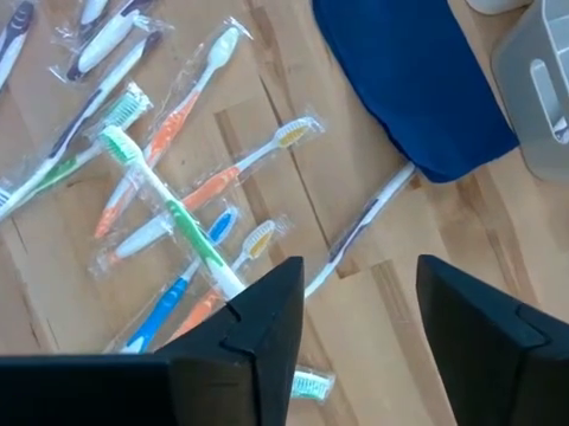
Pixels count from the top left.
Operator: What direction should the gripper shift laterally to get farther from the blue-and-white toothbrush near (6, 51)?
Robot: Right
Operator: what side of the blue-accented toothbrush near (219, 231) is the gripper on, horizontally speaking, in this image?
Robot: Right
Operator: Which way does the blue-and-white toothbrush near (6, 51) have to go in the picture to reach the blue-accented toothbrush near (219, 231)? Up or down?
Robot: Down
